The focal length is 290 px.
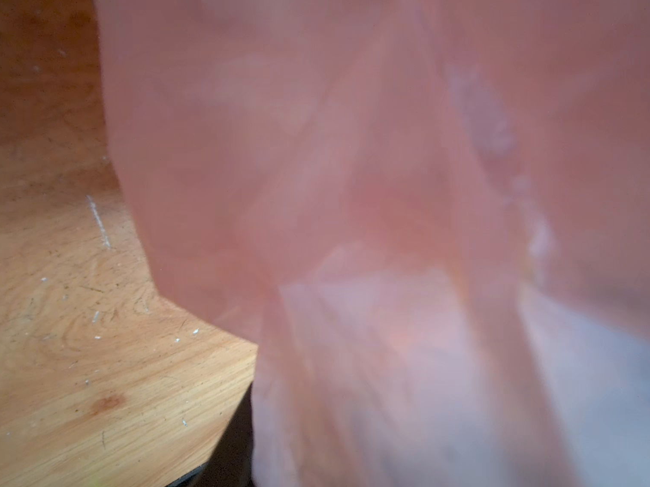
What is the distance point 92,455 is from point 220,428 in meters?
0.079

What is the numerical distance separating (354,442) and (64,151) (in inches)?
4.74

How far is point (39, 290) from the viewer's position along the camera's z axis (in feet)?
0.346

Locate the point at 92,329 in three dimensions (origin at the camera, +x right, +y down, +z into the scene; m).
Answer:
(-0.106, 0.037, 0.125)

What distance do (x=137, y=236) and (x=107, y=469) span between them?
6.33 inches

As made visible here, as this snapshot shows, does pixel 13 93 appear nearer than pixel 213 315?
Yes

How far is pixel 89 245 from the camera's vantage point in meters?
0.106

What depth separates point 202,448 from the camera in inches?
8.61

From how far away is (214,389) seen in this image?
19.0cm

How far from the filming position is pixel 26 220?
0.092 metres

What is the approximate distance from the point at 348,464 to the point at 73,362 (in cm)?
13.5

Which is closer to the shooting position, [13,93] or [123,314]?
[13,93]

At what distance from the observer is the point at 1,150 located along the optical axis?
8.0 cm

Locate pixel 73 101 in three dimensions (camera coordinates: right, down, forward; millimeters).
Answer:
(-79, -42, 83)

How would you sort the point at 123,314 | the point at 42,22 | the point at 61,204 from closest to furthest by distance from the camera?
the point at 42,22
the point at 61,204
the point at 123,314

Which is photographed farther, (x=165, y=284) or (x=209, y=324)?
(x=209, y=324)

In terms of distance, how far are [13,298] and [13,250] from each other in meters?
0.021

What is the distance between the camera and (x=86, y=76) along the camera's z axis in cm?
8.1

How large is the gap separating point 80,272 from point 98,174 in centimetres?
4.1

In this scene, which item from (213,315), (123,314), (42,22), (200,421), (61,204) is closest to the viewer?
(42,22)

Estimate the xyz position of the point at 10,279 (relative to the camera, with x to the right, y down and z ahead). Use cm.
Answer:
(-11.6, 1.3, 9.9)

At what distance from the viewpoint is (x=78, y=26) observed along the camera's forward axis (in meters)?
0.075

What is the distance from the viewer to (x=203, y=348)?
0.166 m
